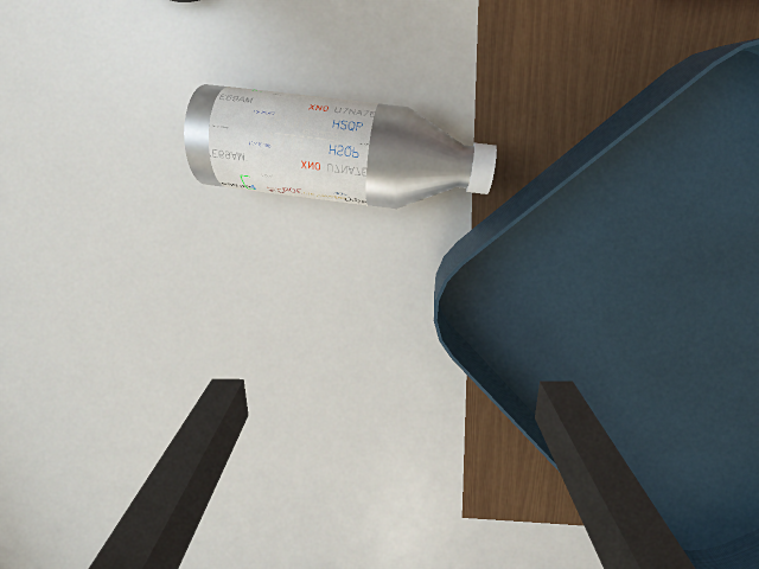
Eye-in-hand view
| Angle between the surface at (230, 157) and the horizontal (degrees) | 13 |
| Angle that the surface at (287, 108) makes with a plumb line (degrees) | 41 |
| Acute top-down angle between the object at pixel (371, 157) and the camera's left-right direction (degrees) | 6 |
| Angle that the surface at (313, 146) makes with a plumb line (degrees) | 81 |
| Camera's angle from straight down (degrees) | 22 |
